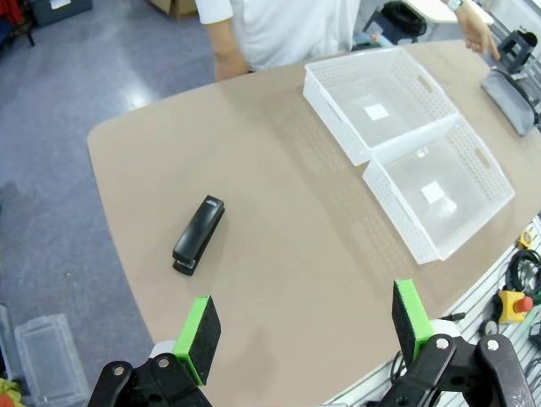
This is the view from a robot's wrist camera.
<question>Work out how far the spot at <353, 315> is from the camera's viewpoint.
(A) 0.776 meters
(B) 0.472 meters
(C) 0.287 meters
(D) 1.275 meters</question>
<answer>B</answer>
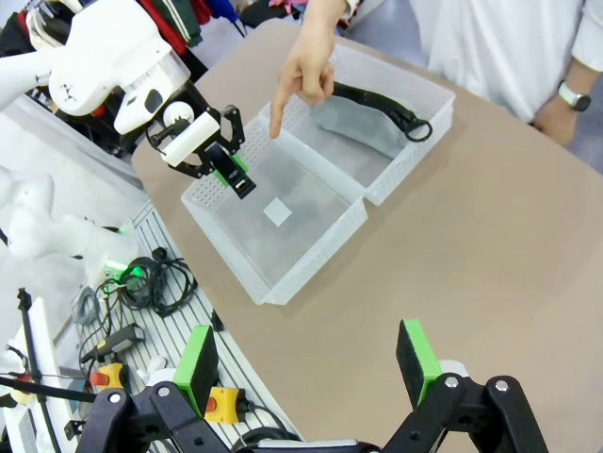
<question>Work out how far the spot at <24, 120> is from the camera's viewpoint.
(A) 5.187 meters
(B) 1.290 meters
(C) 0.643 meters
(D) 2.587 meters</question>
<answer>B</answer>
